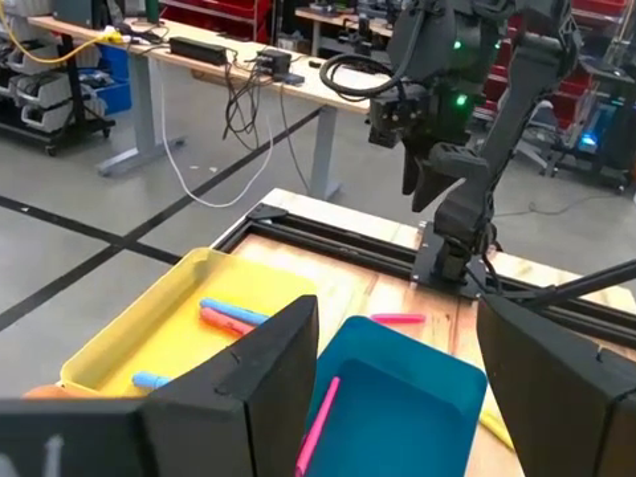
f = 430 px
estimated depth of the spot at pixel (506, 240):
2.59 m.
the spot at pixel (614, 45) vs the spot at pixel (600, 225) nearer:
The spot at pixel (600, 225).
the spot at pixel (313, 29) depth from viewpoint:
4.35 m.
